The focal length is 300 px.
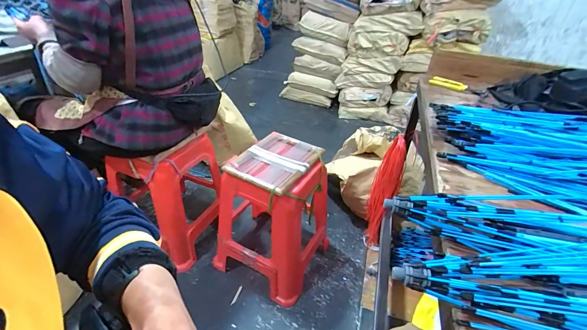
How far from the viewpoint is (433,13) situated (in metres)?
2.193

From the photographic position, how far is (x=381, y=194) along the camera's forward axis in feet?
4.332

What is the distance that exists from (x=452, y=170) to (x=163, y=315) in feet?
1.701

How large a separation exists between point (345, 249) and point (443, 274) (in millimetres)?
1094

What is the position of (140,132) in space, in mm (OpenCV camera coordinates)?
(-470, -100, 910)

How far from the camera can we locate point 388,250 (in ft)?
4.044

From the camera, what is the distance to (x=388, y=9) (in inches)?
83.80

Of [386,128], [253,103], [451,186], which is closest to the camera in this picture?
[451,186]

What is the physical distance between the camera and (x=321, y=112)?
8.518 ft

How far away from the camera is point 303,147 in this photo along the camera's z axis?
3.639 feet

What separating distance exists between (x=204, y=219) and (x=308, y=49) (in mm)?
1715

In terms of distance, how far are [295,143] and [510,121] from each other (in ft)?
2.212

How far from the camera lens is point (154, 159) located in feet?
3.295

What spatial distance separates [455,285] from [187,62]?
35.46 inches

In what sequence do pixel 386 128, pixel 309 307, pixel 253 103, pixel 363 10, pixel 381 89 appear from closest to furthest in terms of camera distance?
pixel 309 307 → pixel 386 128 → pixel 363 10 → pixel 381 89 → pixel 253 103

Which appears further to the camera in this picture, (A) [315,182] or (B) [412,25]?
(B) [412,25]

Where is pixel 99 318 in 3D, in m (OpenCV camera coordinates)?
(-0.172, 0.137, 0.264)

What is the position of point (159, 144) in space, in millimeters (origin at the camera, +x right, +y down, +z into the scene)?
(-441, -67, 979)

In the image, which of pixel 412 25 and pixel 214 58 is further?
pixel 214 58

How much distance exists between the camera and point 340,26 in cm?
225.3

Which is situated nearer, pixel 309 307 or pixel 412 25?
pixel 309 307

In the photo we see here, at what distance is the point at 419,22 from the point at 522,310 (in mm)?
2270

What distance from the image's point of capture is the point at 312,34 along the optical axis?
7.842 ft
